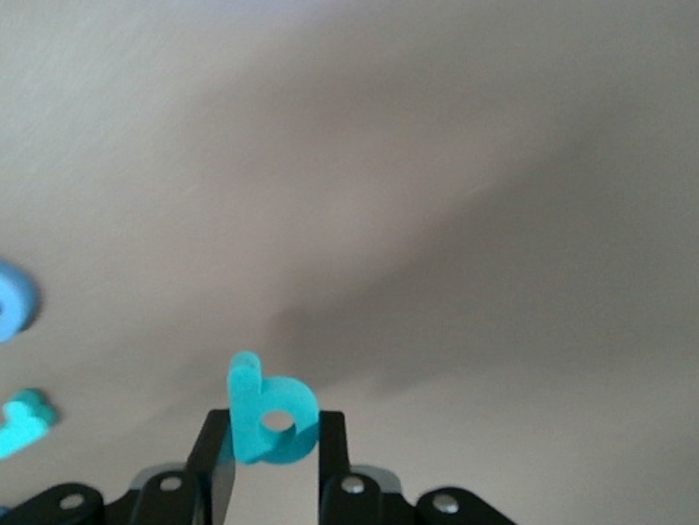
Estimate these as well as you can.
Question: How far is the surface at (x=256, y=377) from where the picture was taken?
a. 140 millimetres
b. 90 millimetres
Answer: a

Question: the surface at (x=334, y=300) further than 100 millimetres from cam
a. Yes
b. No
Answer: a

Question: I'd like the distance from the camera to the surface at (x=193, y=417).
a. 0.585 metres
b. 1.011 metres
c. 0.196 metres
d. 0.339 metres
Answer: c

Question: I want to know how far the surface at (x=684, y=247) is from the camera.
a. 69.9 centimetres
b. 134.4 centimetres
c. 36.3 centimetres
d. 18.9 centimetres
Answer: d

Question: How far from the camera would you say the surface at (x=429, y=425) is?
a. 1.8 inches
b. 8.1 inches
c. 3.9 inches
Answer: b

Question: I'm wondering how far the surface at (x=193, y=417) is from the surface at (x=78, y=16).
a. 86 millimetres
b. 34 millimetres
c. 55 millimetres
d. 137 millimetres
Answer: d

